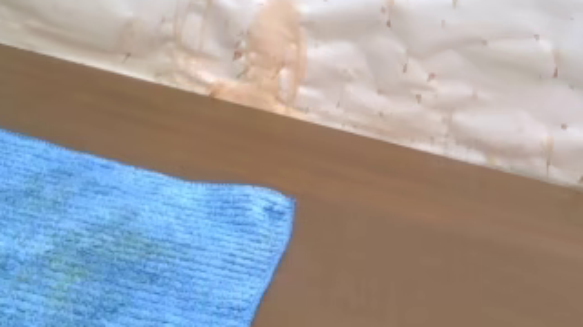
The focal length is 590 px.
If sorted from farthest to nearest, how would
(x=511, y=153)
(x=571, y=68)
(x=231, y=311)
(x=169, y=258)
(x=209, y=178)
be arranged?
1. (x=511, y=153)
2. (x=571, y=68)
3. (x=209, y=178)
4. (x=169, y=258)
5. (x=231, y=311)

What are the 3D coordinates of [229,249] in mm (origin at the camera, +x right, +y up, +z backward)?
(-40, -58, -400)

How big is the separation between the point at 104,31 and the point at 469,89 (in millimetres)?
376

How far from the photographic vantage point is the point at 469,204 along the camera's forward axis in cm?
52.7

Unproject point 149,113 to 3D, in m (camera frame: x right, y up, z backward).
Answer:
(-0.130, 0.046, -0.570)

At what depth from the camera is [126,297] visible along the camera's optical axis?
1.132 ft

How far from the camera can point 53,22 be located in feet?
2.095

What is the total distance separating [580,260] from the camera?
476 millimetres

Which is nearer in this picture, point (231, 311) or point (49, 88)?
point (231, 311)

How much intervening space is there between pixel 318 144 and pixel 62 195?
0.246m

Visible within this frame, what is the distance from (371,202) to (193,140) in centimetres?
16.8

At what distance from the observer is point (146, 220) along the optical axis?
1.352ft

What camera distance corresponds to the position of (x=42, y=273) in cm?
35.1

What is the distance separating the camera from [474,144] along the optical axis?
1.986 feet

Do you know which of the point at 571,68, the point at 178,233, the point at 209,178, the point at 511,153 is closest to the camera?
the point at 178,233

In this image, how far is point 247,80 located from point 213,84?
1.47 inches

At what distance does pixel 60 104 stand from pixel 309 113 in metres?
0.236

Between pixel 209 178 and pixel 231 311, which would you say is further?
pixel 209 178

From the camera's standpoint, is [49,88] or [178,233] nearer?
[178,233]

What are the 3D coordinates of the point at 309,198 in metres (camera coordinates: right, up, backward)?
(0.016, -0.029, -0.485)

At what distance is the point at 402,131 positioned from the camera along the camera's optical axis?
61.5 centimetres

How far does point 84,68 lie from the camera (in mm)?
634

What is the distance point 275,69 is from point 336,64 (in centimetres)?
6.4
